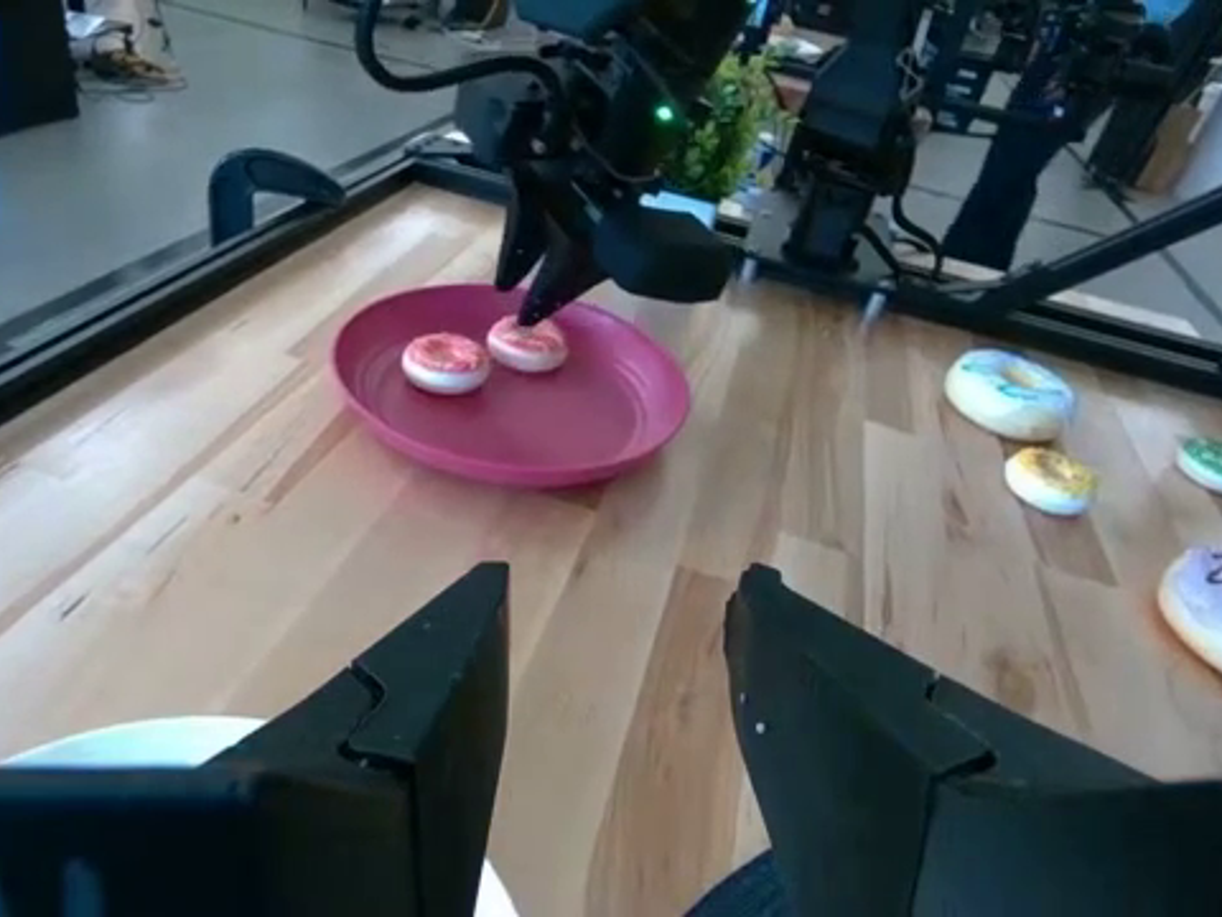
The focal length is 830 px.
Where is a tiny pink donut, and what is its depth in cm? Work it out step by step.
Pixel: (528, 347)
Opposite edges: (487, 340), (565, 350)
Size in the image = sqrt((565 - 487)**2 + (350 - 340)**2) = 79 px
Actual size ~ 4.8 cm
Depth = focal length * actual size / size in the image = 830 * 4.8 / 79 = 50.4 cm
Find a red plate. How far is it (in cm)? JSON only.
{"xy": [561, 429], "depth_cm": 45.7}
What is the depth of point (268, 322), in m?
0.512
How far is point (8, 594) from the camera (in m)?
0.309
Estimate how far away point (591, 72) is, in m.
0.381
